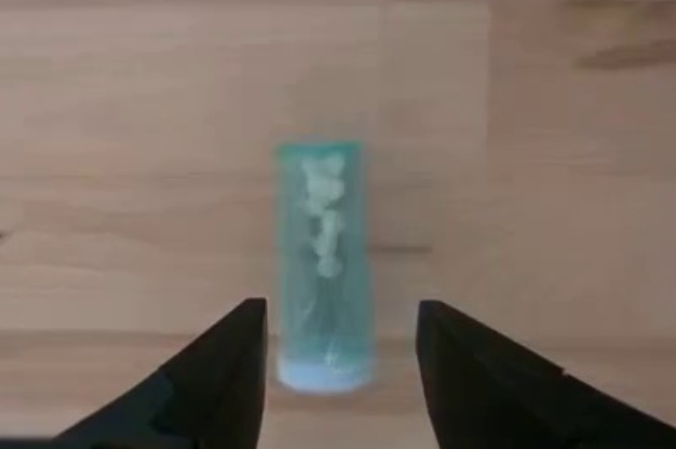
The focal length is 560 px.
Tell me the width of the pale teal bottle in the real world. 1.0 inches
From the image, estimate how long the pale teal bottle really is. 2.7 inches
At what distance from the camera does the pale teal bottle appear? 6.1 inches
